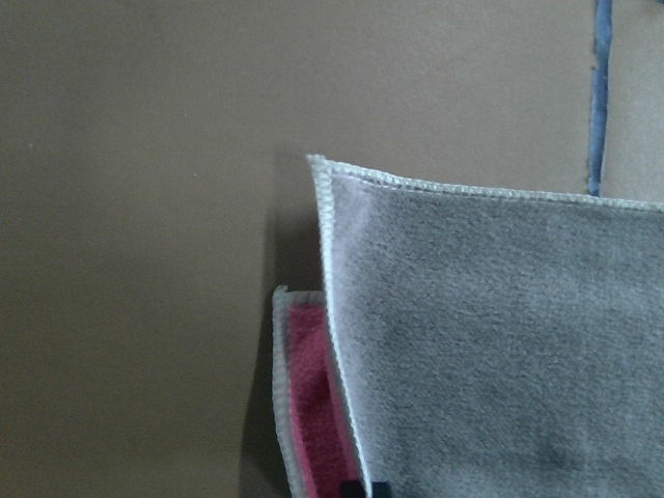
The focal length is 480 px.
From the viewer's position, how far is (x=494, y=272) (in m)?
0.201

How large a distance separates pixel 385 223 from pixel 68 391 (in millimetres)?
132

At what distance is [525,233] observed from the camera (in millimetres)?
206

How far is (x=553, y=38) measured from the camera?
224 mm

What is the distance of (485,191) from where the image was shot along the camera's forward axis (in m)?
0.206

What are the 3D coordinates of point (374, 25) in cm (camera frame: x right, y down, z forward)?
(1.8, -9.8, 20.8)

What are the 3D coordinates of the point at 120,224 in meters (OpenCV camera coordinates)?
(-0.079, -0.010, 0.180)

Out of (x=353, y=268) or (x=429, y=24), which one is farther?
(x=429, y=24)

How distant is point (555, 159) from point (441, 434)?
0.129 m

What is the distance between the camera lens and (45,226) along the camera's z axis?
0.175 metres

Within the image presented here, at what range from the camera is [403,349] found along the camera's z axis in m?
0.191

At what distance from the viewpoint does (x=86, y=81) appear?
0.184 meters

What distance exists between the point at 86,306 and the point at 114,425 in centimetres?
4.4

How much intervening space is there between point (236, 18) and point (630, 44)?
7.36 inches

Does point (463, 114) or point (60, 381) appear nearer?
point (60, 381)

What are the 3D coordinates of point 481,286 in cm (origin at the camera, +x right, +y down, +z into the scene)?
(6.2, 1.4, 20.0)

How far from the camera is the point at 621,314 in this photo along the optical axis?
0.688ft

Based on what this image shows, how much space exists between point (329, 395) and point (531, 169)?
13.0 centimetres

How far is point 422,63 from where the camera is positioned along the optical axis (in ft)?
0.690

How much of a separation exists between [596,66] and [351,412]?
0.194 m
